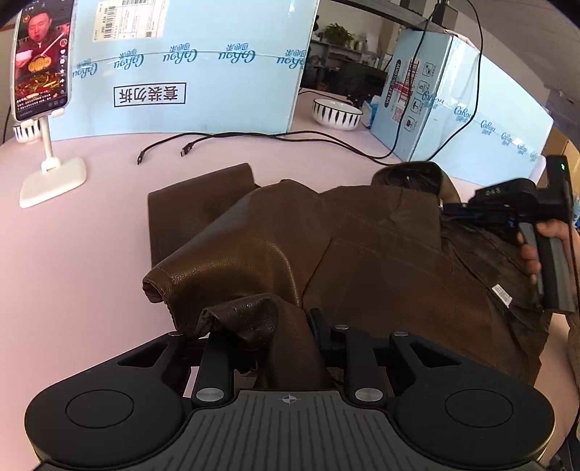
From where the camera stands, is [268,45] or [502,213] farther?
[268,45]

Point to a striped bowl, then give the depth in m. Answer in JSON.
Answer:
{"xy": [337, 114], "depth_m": 0.491}

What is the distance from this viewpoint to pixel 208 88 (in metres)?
0.344

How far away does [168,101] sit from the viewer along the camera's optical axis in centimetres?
34.5

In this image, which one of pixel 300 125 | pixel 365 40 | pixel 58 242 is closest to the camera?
pixel 58 242

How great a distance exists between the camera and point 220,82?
0.340 metres

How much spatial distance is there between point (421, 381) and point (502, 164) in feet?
2.254

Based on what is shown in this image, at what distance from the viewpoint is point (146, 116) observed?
1.155 ft

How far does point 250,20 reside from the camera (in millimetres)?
277

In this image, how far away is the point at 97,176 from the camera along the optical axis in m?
0.260

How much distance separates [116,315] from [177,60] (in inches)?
14.24

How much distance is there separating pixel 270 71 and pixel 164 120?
183 mm

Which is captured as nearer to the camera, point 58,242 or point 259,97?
point 58,242

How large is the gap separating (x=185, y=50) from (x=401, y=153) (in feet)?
1.384

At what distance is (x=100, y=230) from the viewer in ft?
0.658

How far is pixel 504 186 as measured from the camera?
0.212 meters

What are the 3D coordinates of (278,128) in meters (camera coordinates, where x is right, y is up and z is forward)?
(-0.020, 0.195, 0.407)

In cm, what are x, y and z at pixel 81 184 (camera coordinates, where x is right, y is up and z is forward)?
(-25.0, 7.7, 24.3)
